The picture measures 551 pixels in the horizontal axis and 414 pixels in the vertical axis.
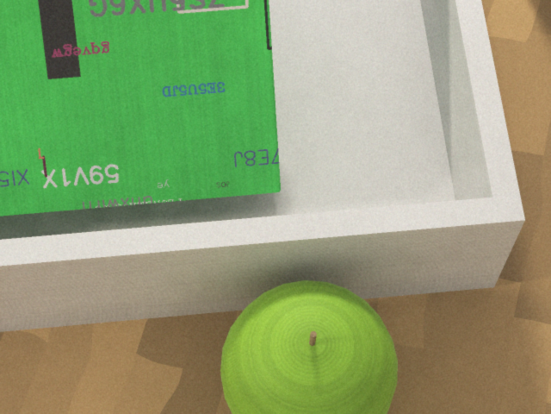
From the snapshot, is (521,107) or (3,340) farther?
(521,107)

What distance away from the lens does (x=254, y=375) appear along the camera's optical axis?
0.512 metres

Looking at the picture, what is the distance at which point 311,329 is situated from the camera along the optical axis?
1.681 ft

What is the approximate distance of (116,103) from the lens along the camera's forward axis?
54.2 centimetres

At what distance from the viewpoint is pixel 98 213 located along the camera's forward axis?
60.3cm

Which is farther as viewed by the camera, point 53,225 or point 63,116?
point 53,225

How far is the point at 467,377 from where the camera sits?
0.576 m

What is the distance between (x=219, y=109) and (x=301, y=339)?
4.16 inches

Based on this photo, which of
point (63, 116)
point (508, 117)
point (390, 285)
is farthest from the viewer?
point (508, 117)

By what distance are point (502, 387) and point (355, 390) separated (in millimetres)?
95

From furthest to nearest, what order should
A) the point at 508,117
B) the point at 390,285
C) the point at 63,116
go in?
the point at 508,117 > the point at 390,285 > the point at 63,116

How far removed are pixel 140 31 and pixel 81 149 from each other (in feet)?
0.187

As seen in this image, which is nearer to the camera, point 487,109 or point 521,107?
point 487,109

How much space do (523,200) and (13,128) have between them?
240mm

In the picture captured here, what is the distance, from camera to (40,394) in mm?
570

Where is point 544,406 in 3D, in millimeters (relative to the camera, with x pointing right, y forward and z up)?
(119, 571, -88)

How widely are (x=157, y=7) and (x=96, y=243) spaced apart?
10.0 centimetres

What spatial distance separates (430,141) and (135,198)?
152 mm

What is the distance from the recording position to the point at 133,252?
51.8cm

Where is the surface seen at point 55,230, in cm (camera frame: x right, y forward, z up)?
(-10.2, 59.9, -1.1)

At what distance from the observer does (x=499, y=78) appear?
641 millimetres

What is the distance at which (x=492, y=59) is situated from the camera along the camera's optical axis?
1.830 feet

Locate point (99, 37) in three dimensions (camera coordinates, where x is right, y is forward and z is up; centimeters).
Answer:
(-7.2, 53.2, 7.0)
